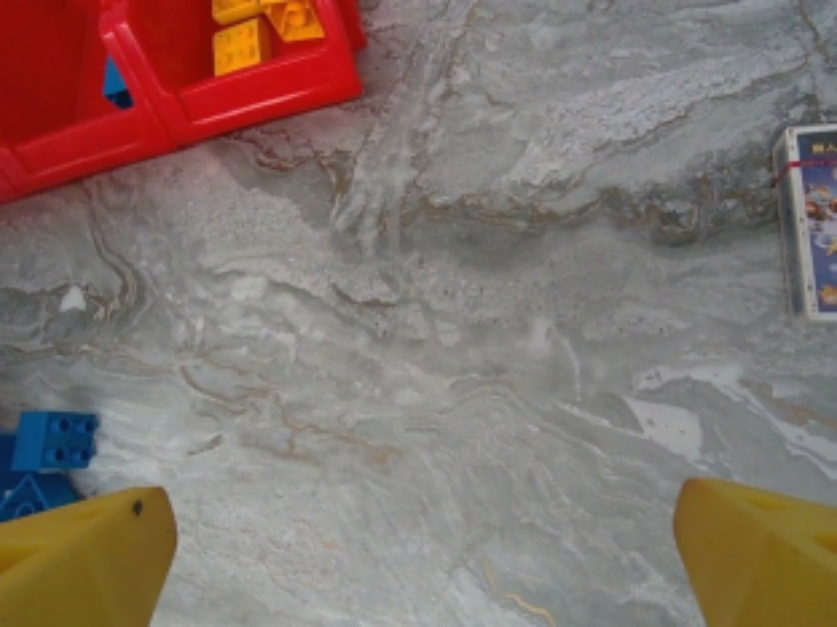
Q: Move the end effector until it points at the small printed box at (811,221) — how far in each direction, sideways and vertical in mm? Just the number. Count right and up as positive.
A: (+165, +16)
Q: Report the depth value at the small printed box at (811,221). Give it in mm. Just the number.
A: 214
